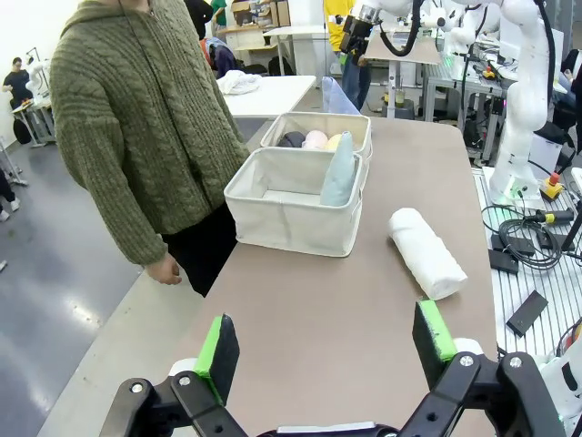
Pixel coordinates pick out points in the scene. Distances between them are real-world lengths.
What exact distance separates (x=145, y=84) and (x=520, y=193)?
126.4 centimetres

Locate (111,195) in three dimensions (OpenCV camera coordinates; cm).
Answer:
(-31.7, -5.6, 54.9)

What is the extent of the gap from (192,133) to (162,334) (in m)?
1.203

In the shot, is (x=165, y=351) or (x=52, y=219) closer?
(x=165, y=351)

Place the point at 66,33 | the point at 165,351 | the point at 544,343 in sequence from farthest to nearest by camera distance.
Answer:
the point at 165,351 > the point at 544,343 > the point at 66,33

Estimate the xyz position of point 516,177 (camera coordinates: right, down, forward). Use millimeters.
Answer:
(855, -178, 996)

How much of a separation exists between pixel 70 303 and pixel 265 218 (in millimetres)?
1645

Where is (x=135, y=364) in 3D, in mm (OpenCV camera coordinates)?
(-716, 667, 1379)

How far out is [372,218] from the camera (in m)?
0.828

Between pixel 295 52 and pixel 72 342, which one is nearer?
pixel 72 342

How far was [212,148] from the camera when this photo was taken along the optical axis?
2.361 ft

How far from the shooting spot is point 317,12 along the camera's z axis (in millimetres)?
3516

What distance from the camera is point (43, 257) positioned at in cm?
192.8

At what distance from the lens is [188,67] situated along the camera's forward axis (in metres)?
0.635

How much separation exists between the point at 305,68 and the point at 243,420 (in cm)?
424.3

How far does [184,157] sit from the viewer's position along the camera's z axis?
0.674 metres

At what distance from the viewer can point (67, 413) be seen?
114.5 centimetres

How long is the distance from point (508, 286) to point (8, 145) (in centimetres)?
576.6

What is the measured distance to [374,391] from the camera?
500 mm

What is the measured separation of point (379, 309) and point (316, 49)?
396.1 centimetres

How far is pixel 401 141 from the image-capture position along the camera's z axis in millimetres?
1144

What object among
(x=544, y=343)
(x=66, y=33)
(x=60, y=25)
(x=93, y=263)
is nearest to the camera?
(x=66, y=33)

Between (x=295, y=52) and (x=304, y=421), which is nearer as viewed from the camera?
(x=304, y=421)
